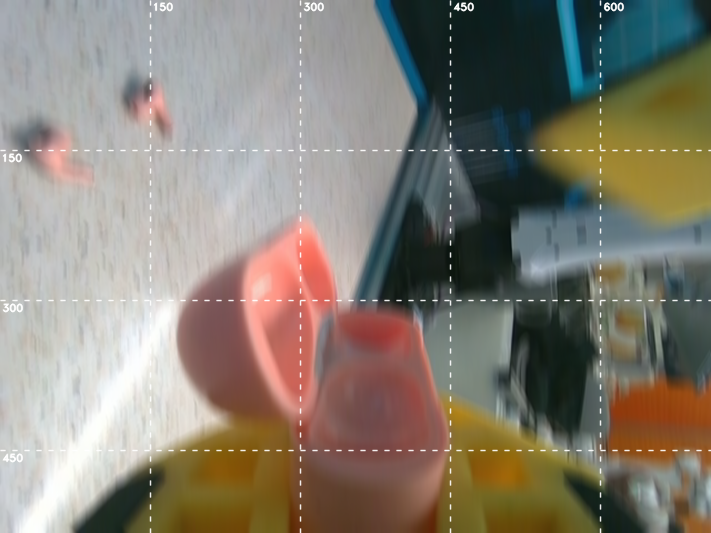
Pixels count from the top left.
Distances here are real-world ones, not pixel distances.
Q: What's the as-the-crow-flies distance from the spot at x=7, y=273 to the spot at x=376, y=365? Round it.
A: 21 centimeters.
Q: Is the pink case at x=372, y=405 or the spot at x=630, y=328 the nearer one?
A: The pink case at x=372, y=405.
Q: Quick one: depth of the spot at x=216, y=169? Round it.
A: 31 centimeters.
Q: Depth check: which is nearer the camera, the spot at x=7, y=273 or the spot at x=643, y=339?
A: The spot at x=7, y=273.
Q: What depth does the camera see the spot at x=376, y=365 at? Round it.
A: 7 centimeters.
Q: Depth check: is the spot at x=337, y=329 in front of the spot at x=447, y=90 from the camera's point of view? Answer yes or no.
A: Yes.
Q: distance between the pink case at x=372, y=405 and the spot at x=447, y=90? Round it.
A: 70 centimeters.
